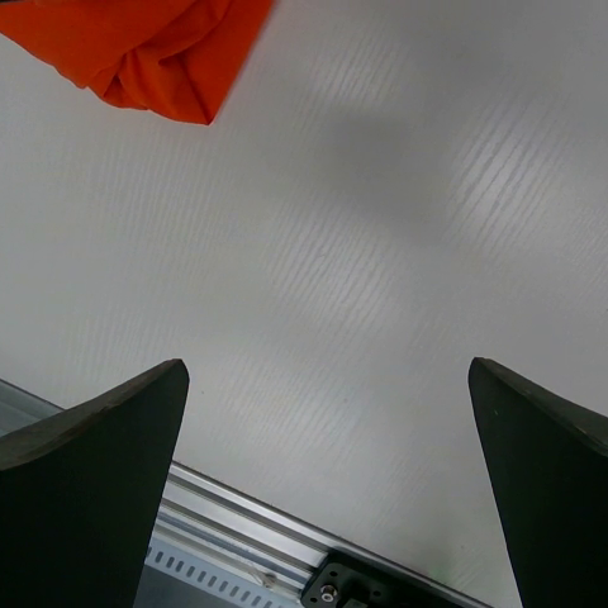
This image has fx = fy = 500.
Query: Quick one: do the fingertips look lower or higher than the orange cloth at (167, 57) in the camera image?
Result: Lower.
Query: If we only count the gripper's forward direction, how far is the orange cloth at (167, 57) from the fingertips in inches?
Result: About 6 inches.
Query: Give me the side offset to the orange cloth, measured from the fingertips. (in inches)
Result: Left: 3 inches.
